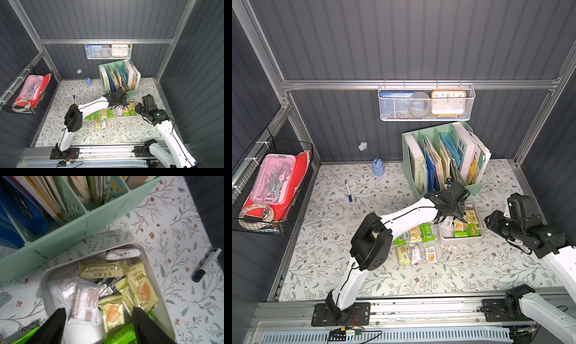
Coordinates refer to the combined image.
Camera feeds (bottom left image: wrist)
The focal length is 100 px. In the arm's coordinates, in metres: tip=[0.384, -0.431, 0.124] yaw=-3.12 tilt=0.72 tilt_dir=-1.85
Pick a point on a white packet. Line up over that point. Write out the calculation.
White packet: pixel (85, 305)
Spot straight below the gripper: (86, 298)
Gap right in the image ≈ -0.001 m
Gap up in the image ≈ -0.013 m
Image right, in the arm's axes = (cos(yaw), sin(yaw)) = (cos(-3.12), sin(-3.12)) = (-1.000, -0.022)
Image up, in the arm's axes = (-sin(yaw), cos(yaw)) = (0.022, -1.000)
Move = gap right × image right + gap up × image up = -0.001 × (-1.000, -0.022) + (-0.013) × (0.022, -1.000) = (0.001, 0.013) m
New position = tip + move = (0.384, -0.431) + (0.001, 0.013) = (0.385, -0.418) m
Distance to move = √(0.001² + 0.013²) = 0.013 m
Already lined up (within 0.02 m)? 0.013 < 0.02, so yes
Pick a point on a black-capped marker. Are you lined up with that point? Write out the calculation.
Black-capped marker: pixel (206, 265)
Spot straight below the gripper: (86, 298)
Gap right in the image ≈ 0.337 m
Gap up in the image ≈ 0.065 m
Image right, in the arm's axes = (cos(yaw), sin(yaw)) = (cos(-3.12), sin(-3.12)) = (-1.000, -0.022)
Image up, in the arm's axes = (-sin(yaw), cos(yaw)) = (0.022, -1.000)
Move = gap right × image right + gap up × image up = 0.337 × (-1.000, -0.022) + 0.065 × (0.022, -1.000) = (-0.336, -0.072) m
New position = tip + move = (0.384, -0.431) + (-0.336, -0.072) = (0.048, -0.503) m
Distance to move = √((-0.336)² + (-0.072)²) = 0.344 m
Lined up (within 0.02 m)? 0.344 ≥ 0.02, so no
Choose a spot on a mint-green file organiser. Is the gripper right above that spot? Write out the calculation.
Mint-green file organiser: pixel (64, 235)
Spot straight below the gripper: (86, 298)
Gap right in the image ≈ -0.039 m
Gap up in the image ≈ 0.086 m
Image right, in the arm's axes = (cos(yaw), sin(yaw)) = (cos(-3.12), sin(-3.12)) = (-1.000, -0.022)
Image up, in the arm's axes = (-sin(yaw), cos(yaw)) = (0.022, -1.000)
Move = gap right × image right + gap up × image up = -0.039 × (-1.000, -0.022) + 0.086 × (0.022, -1.000) = (0.041, -0.085) m
New position = tip + move = (0.384, -0.431) + (0.041, -0.085) = (0.425, -0.516) m
Distance to move = √(0.041² + (-0.085)²) = 0.094 m
Lined up (within 0.02 m)? 0.094 ≥ 0.02, so no
